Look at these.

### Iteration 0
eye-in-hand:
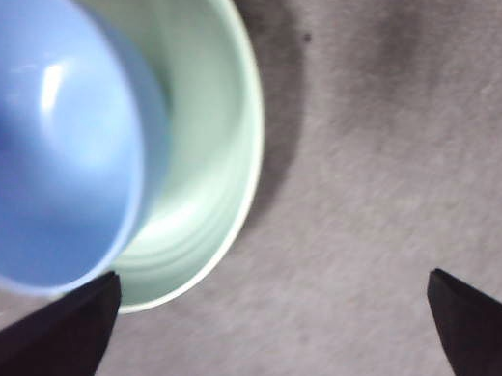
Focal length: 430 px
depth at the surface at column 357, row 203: 20.2 centimeters
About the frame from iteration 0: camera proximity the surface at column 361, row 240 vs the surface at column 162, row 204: the surface at column 361, row 240

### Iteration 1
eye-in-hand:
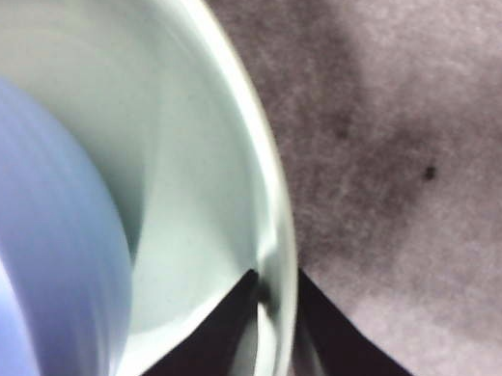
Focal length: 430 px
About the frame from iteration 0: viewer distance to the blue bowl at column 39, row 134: 24.7 centimeters
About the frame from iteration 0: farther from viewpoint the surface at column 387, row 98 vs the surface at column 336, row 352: the surface at column 336, row 352
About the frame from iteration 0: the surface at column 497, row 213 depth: 18.0 centimeters
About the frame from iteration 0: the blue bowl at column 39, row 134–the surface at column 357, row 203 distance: 17.6 centimeters
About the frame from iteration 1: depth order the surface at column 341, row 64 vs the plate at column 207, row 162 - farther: the plate at column 207, row 162
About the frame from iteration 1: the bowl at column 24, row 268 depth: 12.2 centimeters
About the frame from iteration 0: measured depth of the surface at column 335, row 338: 22.0 centimeters
